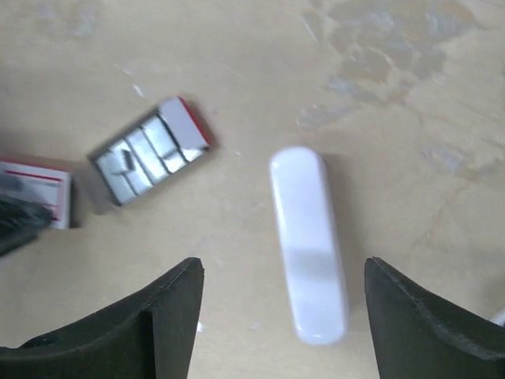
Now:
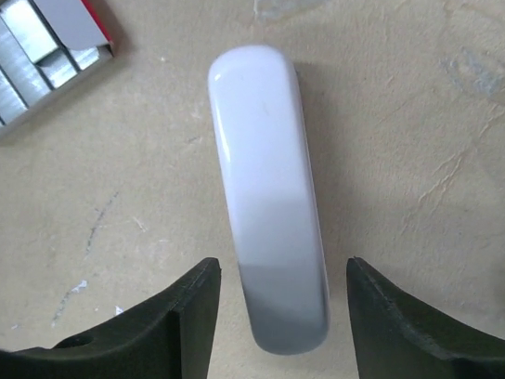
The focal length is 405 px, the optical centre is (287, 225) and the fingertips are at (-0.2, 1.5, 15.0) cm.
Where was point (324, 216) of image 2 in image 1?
[345, 255]
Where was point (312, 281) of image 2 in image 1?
[335, 294]
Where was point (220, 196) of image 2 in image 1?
[274, 241]
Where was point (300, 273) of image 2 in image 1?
[328, 289]
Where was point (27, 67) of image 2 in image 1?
[155, 160]
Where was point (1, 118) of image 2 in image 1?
[135, 191]
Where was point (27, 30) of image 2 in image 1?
[158, 138]
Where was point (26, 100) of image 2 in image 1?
[152, 181]
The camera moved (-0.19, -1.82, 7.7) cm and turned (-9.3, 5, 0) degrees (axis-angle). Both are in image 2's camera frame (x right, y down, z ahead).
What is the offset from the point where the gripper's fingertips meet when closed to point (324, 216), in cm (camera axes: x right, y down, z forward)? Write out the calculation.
Match in image 1: (345, 255)
Lens distortion: small
Without the rotation = (345, 255) rotated by (9.3, -5, 0) degrees = (309, 189)
Shift in y = 189 - 216 = -27 px
Pixels from centre = 189 - 225 = -36 px
Depth = (focal length · move down - pixels from centre · move ahead) / shift = (405 · (-1.82) - (-36) · 7.7) / (-27) = (-737.1 - (-277.2)) / (-27) = -459.9 / (-27) = 17.0 cm
Right of the camera = (x - centre x) · depth / focal length = (324 - 287) · 17.0 / 405 = 1.6 cm
Down from the camera = (y - centre y) · depth / focal length = (216 - 225) · 17.0 / 405 = -0.4 cm
From the fingertips = (right, down, depth) - fingertips = (1.6, -0.4, 17.0) - (-0.2, 1.5, 15.0) = (1.8, -1.9, 2.0) cm
Would closing now pinch that exact spot? no
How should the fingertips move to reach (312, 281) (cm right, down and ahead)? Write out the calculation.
Match in image 1: (335, 294)
Lens distortion: small
Without the rotation = (335, 294) rotated by (9.3, -5, 0) degrees = (299, 227)
Shift in y = 227 - 281 = -54 px
Pixels from centre = 227 - 225 = 2 px
Depth = (focal length · move down - pixels from centre · move ahead) / shift = (405 · (-1.82) - 2 · 7.7) / (-54) = (-737.1 - 15.4) / (-54) = -752.5 / (-54) = 13.9 cm
Right of the camera = (x - centre x) · depth / focal length = (312 - 287) · 13.9 / 405 = 0.9 cm
Down from the camera = (y - centre y) · depth / focal length = (281 - 225) · 13.9 / 405 = 1.9 cm
From the fingertips = (right, down, depth) - fingertips = (0.9, 1.9, 13.9) - (-0.2, 1.5, 15.0) = (1.1, 0.4, -1.1) cm
Would closing now pinch that exact spot? yes
